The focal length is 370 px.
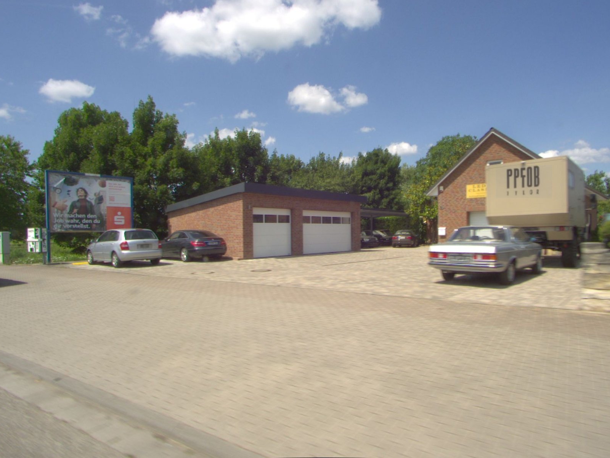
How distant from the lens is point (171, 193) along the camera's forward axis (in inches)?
866

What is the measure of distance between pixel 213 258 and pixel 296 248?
4.28 metres

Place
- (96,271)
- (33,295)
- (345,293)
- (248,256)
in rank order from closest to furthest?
(345,293)
(33,295)
(96,271)
(248,256)

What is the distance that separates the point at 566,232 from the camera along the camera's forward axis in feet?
37.1

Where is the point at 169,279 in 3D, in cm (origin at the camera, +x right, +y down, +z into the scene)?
(-385, 139, 1076)

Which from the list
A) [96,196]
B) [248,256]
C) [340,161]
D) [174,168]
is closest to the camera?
[248,256]

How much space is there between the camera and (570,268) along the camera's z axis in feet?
38.7

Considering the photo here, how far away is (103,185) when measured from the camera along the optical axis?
19618mm

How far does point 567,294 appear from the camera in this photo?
723 centimetres

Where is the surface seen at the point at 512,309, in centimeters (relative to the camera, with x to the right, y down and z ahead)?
(343, 128, 603)

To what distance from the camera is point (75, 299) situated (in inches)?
333

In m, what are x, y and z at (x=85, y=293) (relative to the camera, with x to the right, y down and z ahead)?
(-5.24, 1.49, 9.17)

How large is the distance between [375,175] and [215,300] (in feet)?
118

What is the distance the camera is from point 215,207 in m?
18.9

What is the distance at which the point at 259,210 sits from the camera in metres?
18.4

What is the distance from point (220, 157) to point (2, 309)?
68.2 ft

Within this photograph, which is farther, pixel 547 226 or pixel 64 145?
pixel 64 145

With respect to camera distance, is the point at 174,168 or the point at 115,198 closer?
the point at 115,198

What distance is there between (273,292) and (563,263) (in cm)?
1162

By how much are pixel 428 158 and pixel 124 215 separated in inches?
2458

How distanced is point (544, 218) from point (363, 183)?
30.8 metres

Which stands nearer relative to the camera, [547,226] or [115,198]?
[547,226]

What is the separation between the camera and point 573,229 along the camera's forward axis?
1147 cm
